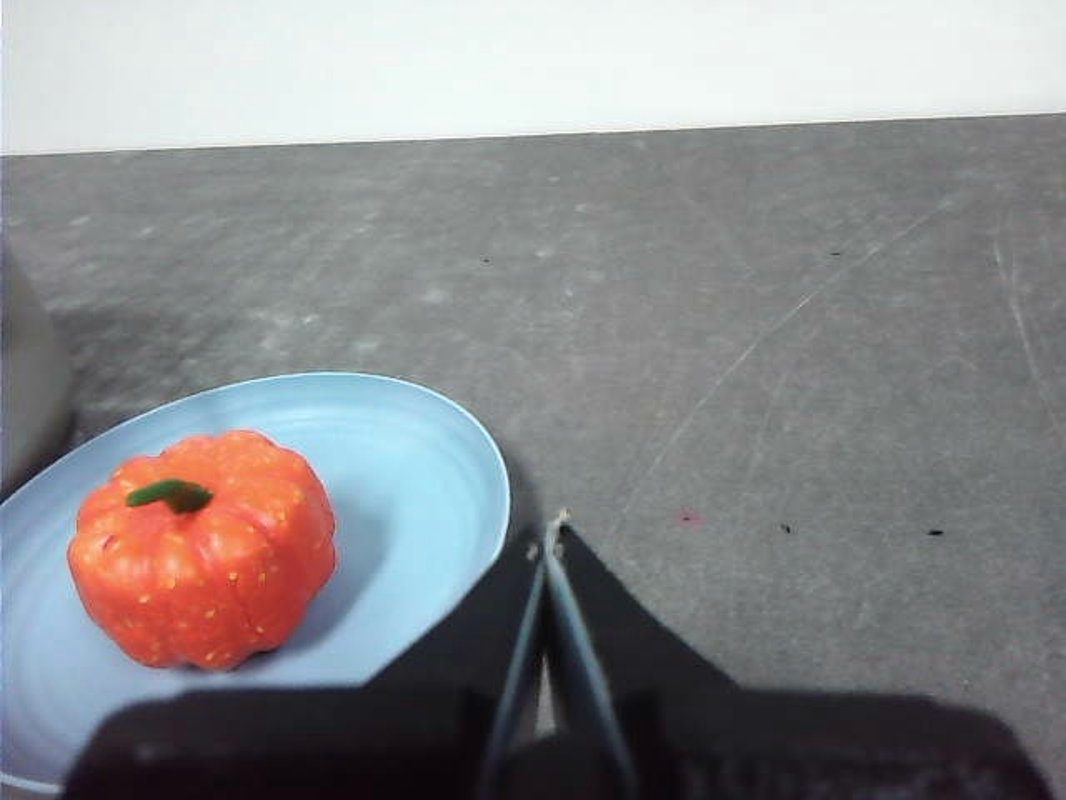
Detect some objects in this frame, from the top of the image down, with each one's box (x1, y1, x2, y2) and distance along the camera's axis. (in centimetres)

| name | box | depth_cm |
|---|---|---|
| light blue plate | [0, 373, 510, 792] | 31.5 |
| orange toy pumpkin | [67, 430, 336, 670] | 22.3 |

